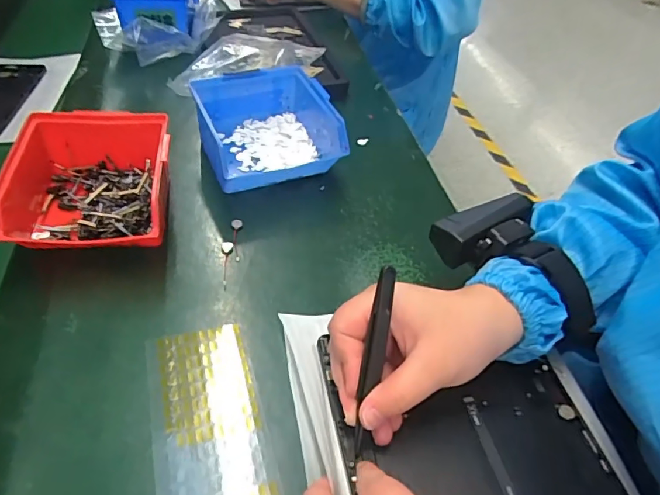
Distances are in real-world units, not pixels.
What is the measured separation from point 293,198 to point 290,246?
0.065m

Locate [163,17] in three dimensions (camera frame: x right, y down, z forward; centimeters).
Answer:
(-22.6, -31.2, 60.6)

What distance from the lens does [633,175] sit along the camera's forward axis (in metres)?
0.341

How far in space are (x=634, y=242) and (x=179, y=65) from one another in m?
0.556

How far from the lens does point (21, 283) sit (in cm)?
34.3

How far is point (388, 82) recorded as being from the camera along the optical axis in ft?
2.756

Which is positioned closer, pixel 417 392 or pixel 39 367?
pixel 417 392

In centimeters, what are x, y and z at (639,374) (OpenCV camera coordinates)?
(15.7, 6.5, 26.2)

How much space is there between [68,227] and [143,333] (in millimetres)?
126

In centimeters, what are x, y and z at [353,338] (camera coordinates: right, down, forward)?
(1.3, 5.3, 28.3)

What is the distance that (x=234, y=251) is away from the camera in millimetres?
390

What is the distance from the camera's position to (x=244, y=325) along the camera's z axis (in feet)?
1.122

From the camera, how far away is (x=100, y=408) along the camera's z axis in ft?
0.945

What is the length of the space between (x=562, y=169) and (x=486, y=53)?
614 millimetres

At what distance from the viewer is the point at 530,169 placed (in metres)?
1.623

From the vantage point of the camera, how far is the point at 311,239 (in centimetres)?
41.2

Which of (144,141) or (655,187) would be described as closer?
(655,187)

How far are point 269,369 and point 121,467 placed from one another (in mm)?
108

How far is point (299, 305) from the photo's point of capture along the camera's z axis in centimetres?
36.1

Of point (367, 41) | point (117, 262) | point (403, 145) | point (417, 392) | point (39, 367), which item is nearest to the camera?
point (417, 392)

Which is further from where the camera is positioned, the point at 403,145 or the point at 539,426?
the point at 403,145

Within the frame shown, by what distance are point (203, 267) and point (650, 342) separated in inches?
11.47

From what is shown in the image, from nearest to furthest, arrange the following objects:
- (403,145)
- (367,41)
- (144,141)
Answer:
1. (144,141)
2. (403,145)
3. (367,41)
